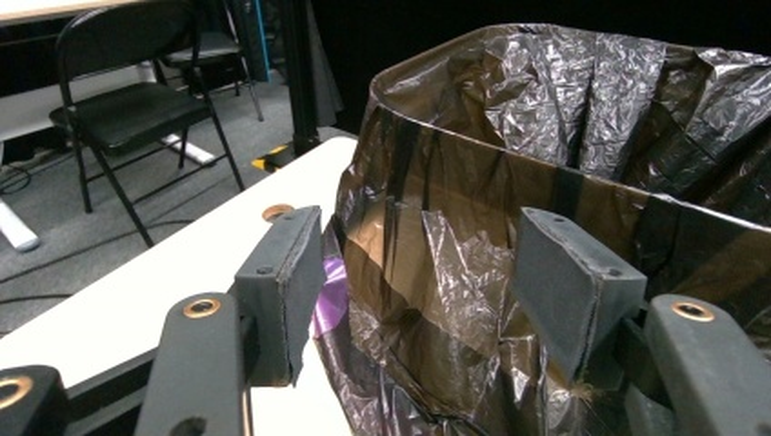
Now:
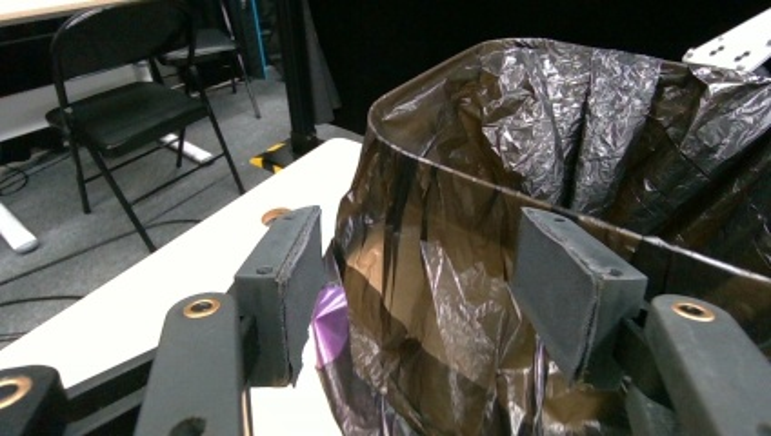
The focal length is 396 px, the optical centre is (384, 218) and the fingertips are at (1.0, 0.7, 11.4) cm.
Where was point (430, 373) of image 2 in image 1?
[430, 342]
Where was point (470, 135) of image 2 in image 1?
[472, 119]
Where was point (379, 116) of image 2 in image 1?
[381, 89]
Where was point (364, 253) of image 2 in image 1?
[364, 226]
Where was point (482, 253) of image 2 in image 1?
[485, 221]
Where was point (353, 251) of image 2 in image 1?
[353, 225]
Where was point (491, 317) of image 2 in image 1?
[494, 285]
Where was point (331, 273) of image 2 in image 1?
[331, 246]
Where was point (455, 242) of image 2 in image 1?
[457, 211]
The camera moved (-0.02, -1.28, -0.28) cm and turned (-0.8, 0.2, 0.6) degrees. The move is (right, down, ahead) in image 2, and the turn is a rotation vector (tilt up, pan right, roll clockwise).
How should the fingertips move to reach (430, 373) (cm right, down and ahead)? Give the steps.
Same point in image 1: (430, 342)
Lens distortion: small
Without the rotation = (430, 342) rotated by (0.8, -0.2, -0.6) degrees = (430, 335)
Disparity in y = 335 − 373 = -38 px
Pixels from centre = 335 − 218 = 117 px
Depth = (focal length × move down − pixels from centre × move ahead) / disparity = (396 × (-1.28) − 117 × (-0.28)) / (-38) = (-506.88 − (-32.76)) / (-38) = -474.12 / (-38) = 12.5 cm
Right of the camera = (x − centre x) × depth / focal length = (430 − 384) × 12.5 / 396 = 1.5 cm
Down from the camera = (y − centre y) × depth / focal length = (373 − 218) × 12.5 / 396 = 4.9 cm
Offset = (right, down, depth) − fingertips = (1.5, 4.9, 12.5) − (1.0, 0.7, 11.4) = (0.5, 4.2, 1.1) cm
Between the fingers? no
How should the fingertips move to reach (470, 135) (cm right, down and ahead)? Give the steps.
Same point in image 1: (472, 119)
Lens distortion: small
Without the rotation = (472, 119) rotated by (0.8, -0.2, -0.6) degrees = (470, 112)
Disparity in y = 112 − 135 = -23 px
Pixels from centre = 112 − 218 = -106 px
Depth = (focal length × move down − pixels from centre × move ahead) / disparity = (396 × (-1.28) − (-106) × (-0.28)) / (-23) = (-506.88 − 29.68) / (-23) = -536.56 / (-23) = 23.3 cm
Right of the camera = (x − centre x) × depth / focal length = (470 − 384) × 23.3 / 396 = 5.1 cm
Down from the camera = (y − centre y) × depth / focal length = (135 − 218) × 23.3 / 396 = -4.9 cm
Offset = (right, down, depth) − fingertips = (5.1, -4.9, 23.3) − (1.0, 0.7, 11.4) = (4.1, -5.6, 11.9) cm
Between the fingers? no
